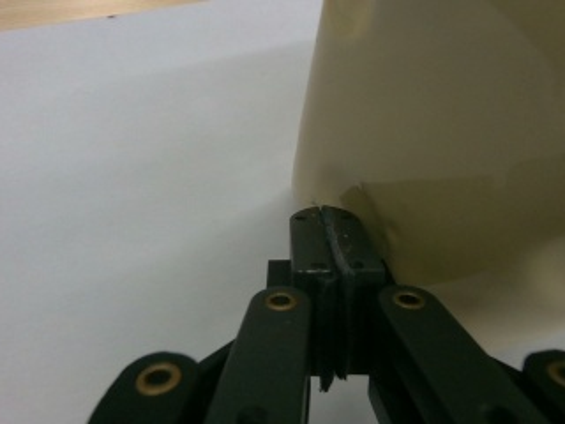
Depth of point (398, 110) from the viewer? No need to be exact. -> About 8 cm.
Of the two, the cup @ (481, 133) and point (50, 151), which is closest to the camera? -> The cup @ (481, 133).
How far does the camera sit from point (290, 396)? No need to be exact. -> About 5 cm.
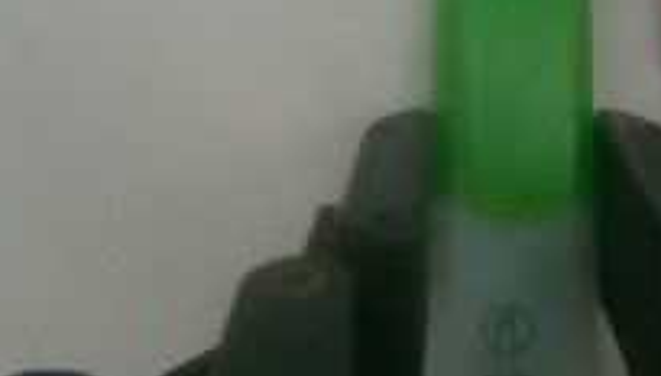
Depth of the green-capped highlighter @ (513, 69) from the viewer? No need to be exact. -> About 8 cm.
Of the two, point (416, 212) and point (636, 43), which is closest to the camera? -> Point (416, 212).
How far does the camera sit from point (529, 4)? No need to be exact. -> About 8 cm.
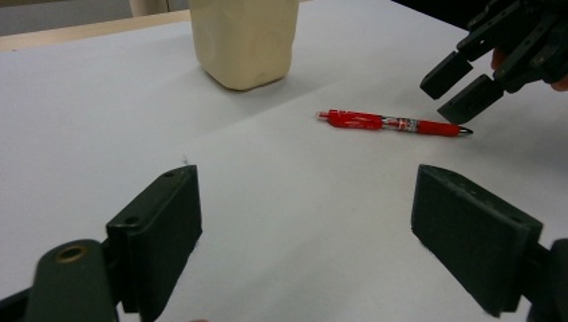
Depth of the pen @ (391, 122) from the viewer? No need to be exact. -> About 27 cm.
Of the two, point (229, 62) and point (432, 227), which is closest to the camera? -> Point (432, 227).
How far does the camera sit from point (257, 87)? No need to be exact. -> About 31 cm.
